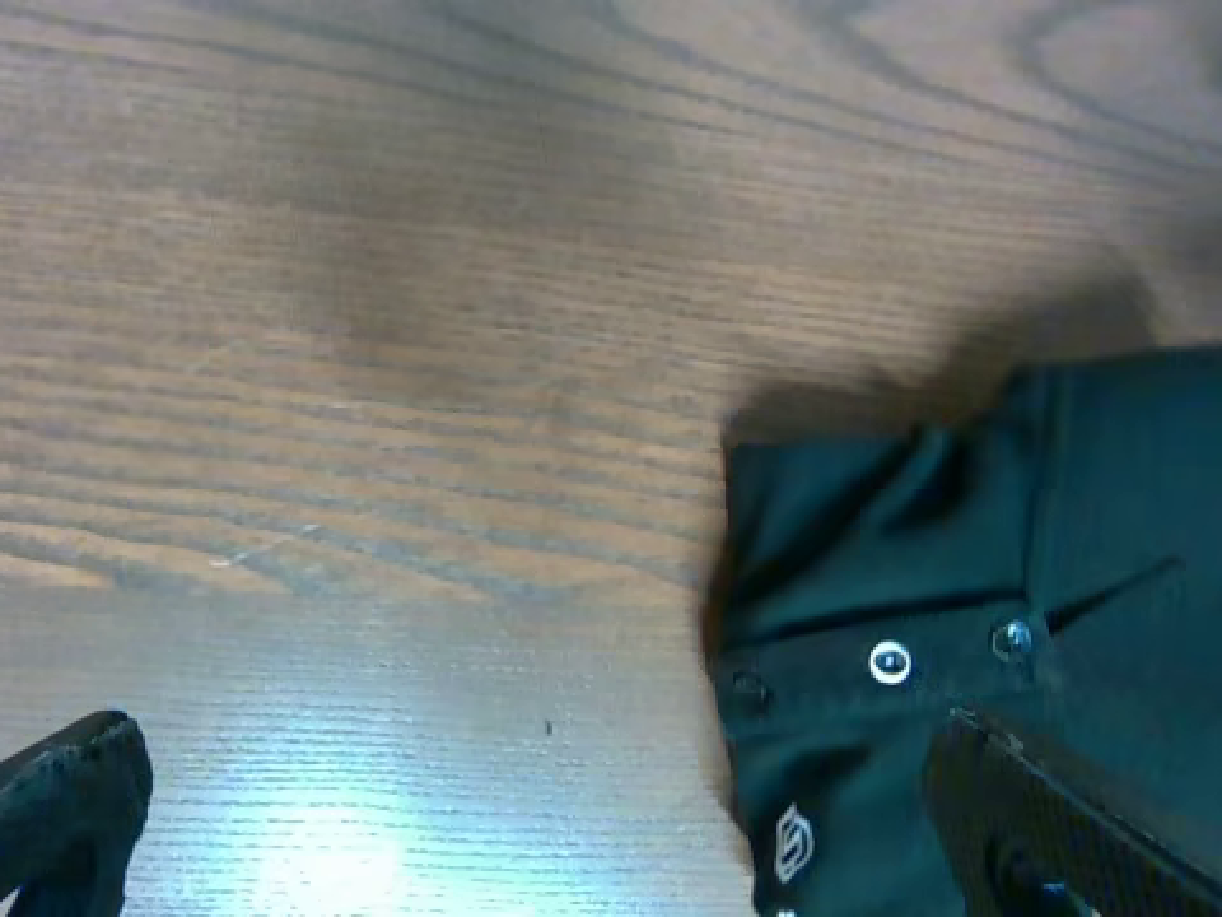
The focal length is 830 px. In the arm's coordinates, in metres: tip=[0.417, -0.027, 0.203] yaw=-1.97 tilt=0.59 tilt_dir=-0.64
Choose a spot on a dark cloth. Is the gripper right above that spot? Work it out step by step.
Dark cloth: pixel (1090, 523)
Going straight down, the gripper lands at: (442, 617)
Offset right in the image ≈ 0.223 m
Offset up in the image ≈ 0.037 m
Image right, in the arm's axes = (cos(yaw), sin(yaw)) = (cos(-1.97), sin(-1.97)) = (-0.389, -0.921)
Image up, in the arm's axes = (-sin(yaw), cos(yaw)) = (0.921, -0.389)
Move = offset right * image right + offset up * image up = 0.223 * (-0.389, -0.921) + 0.037 * (0.921, -0.389) = (-0.053, -0.220) m
Goal = tip + move = (0.417, -0.027) + (-0.053, -0.220) = (0.364, -0.247) m
Distance to move = sqrt((-0.053)^2 + (-0.220)^2) = 0.226 m
Lined up (within 0.02 m)? 0.226 >= 0.02, so no
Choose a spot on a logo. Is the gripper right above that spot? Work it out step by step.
Logo: pixel (798, 844)
Going straight down, the gripper lands at: (442, 617)
Offset right in the image ≈ 0.119 m
Offset up in the image ≈ -0.073 m
Image right, in the arm's axes = (cos(yaw), sin(yaw)) = (cos(-1.97), sin(-1.97)) = (-0.389, -0.921)
Image up, in the arm's axes = (-sin(yaw), cos(yaw)) = (0.921, -0.389)
Move = offset right * image right + offset up * image up = 0.119 * (-0.389, -0.921) + (-0.073) * (0.921, -0.389) = (-0.114, -0.081) m
Goal = tip + move = (0.417, -0.027) + (-0.114, -0.081) = (0.303, -0.108) m
Distance to move = sqrt((-0.114)^2 + (-0.081)^2) = 0.140 m
Lined up (within 0.02 m)? 0.140 >= 0.02, so no
